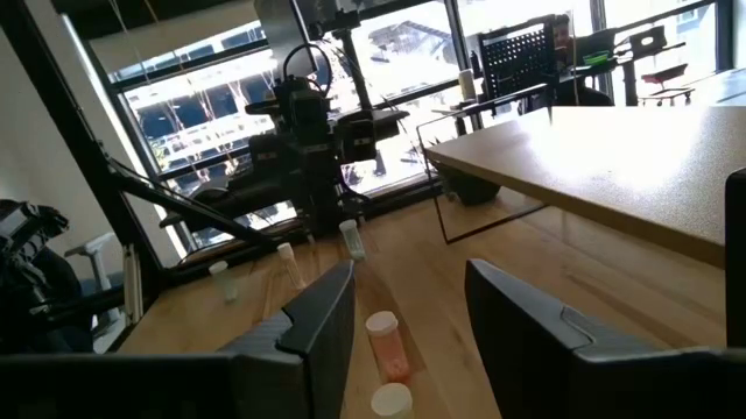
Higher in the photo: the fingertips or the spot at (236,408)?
The fingertips.
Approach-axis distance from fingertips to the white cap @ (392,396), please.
4 inches.
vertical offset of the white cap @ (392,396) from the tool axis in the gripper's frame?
6 inches down.
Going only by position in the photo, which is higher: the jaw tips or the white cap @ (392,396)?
The jaw tips.
